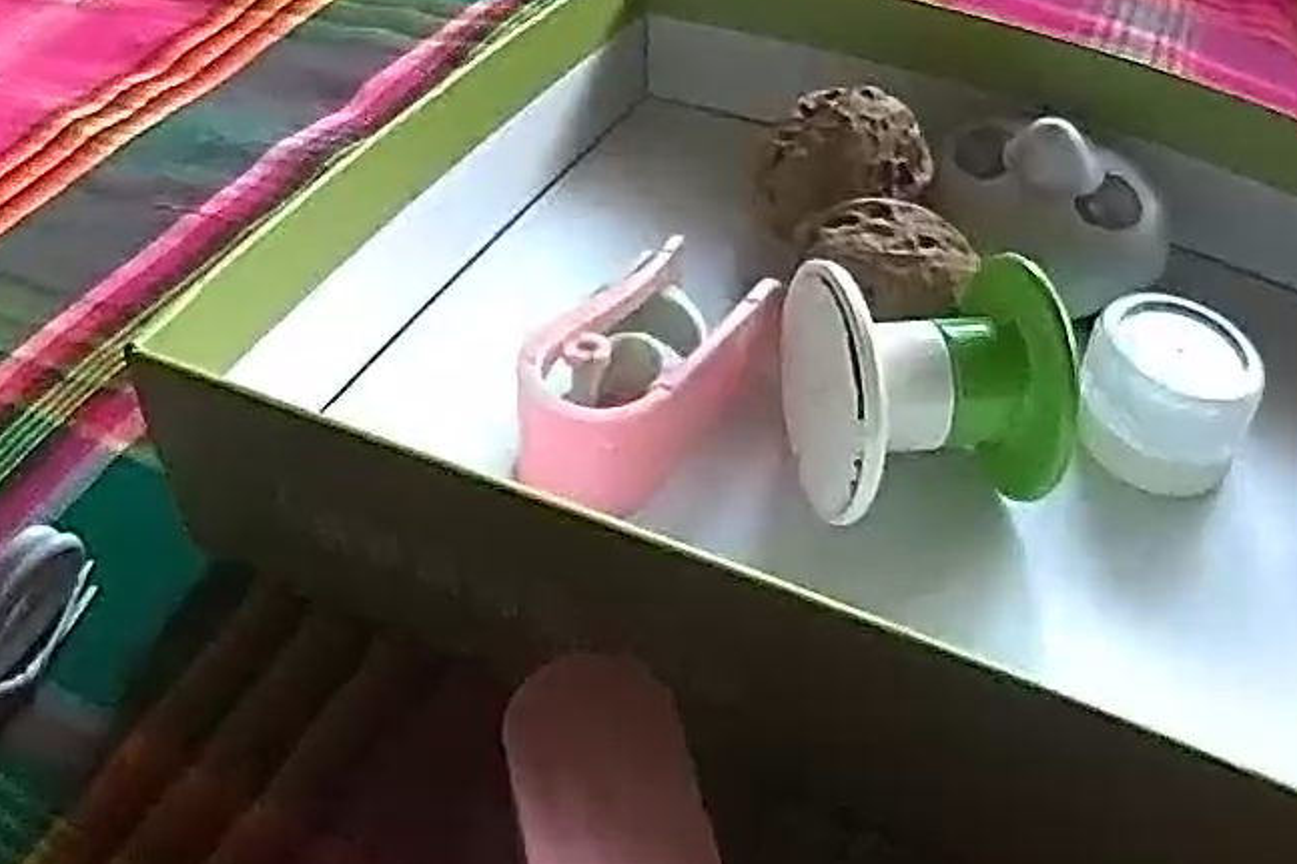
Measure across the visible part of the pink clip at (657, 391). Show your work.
Real span ~ 2.5 cm
Endpoints: (574, 306), (703, 438)
Span in the image = sqrt((703 - 574)**2 + (438 - 306)**2) = 185 px
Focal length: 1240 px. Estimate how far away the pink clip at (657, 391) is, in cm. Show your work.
Distance from the camera = focal length * real span / span in the image = 1240 * 2.5 / 185 = 16.8 cm
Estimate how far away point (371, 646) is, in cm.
15.4
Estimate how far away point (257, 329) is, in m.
0.155
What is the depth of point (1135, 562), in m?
0.156
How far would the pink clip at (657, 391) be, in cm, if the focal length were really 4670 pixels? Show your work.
Distance from the camera = focal length * real span / span in the image = 4670 * 2.5 / 185 = 63.1 cm
